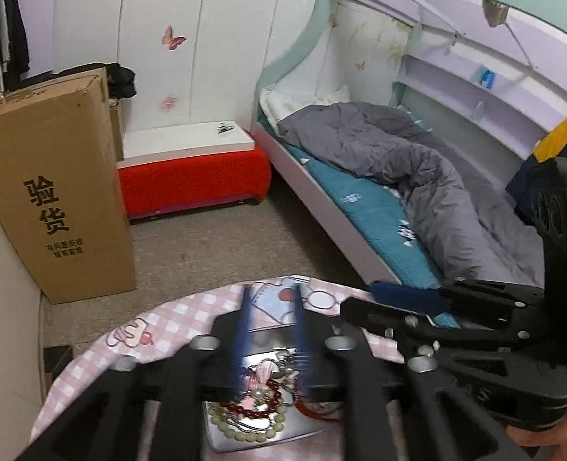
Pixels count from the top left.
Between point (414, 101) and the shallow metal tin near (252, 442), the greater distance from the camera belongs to point (414, 101).
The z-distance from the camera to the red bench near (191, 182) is 121.3 centimeters.
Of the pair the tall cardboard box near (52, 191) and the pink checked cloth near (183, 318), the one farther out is the tall cardboard box.
